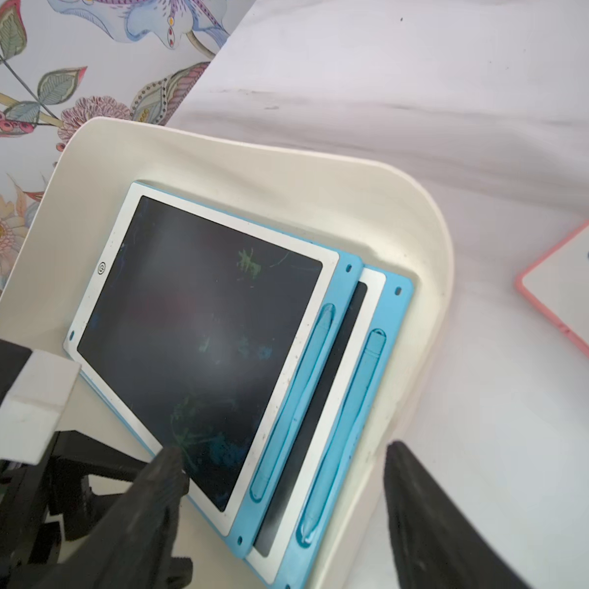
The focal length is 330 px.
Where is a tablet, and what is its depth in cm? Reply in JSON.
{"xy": [200, 312], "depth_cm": 23.6}
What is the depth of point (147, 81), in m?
0.388
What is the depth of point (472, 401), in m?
0.167
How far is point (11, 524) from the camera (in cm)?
14.7
